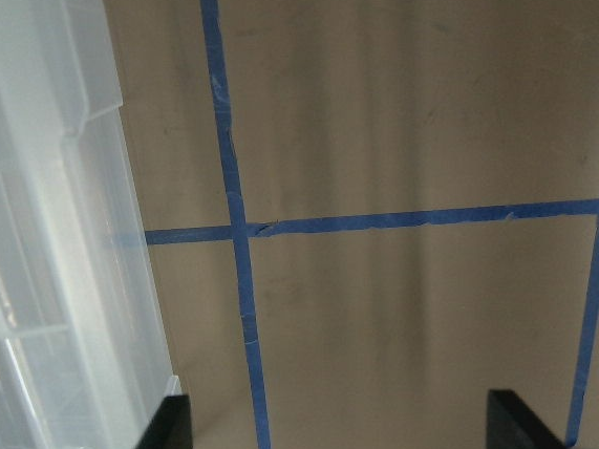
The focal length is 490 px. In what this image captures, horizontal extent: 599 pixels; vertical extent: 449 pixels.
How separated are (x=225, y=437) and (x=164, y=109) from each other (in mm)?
249

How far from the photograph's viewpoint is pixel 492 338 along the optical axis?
0.345 metres

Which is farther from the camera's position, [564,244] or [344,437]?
[344,437]

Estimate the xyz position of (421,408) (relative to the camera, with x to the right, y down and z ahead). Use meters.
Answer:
(0.091, 0.138, 0.366)

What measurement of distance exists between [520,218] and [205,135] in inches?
8.18

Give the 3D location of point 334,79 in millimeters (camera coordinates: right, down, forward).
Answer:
(20, -85, 287)

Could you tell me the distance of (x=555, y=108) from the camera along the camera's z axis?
293 mm

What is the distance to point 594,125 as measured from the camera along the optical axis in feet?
0.971

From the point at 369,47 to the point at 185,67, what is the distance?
0.108 m

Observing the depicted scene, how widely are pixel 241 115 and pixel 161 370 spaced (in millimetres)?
187

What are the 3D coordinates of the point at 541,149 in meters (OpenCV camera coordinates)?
(0.149, -0.046, 0.301)

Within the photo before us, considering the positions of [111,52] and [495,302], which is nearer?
[111,52]

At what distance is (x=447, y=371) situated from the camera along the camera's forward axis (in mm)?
355

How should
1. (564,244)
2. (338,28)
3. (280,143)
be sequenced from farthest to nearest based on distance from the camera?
(564,244), (280,143), (338,28)

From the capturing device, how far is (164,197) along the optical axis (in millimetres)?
311

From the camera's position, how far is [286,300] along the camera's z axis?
0.336m

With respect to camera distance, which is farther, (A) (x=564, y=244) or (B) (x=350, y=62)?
(A) (x=564, y=244)

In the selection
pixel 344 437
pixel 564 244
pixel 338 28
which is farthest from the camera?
pixel 344 437

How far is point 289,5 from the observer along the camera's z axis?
274 millimetres

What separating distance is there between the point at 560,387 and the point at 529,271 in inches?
4.03

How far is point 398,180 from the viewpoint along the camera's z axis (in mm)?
308

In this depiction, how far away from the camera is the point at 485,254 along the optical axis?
12.76 inches

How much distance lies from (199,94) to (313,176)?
8.4 cm
